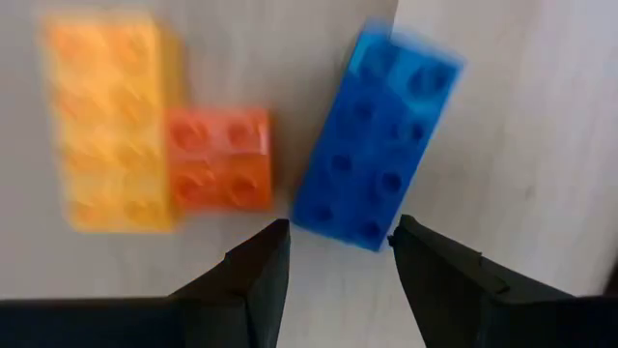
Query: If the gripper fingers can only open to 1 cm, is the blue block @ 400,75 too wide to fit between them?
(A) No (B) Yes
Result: B
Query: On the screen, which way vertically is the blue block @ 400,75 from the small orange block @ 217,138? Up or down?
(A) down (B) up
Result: B
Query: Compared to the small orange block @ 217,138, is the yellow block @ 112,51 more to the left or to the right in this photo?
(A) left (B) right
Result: A
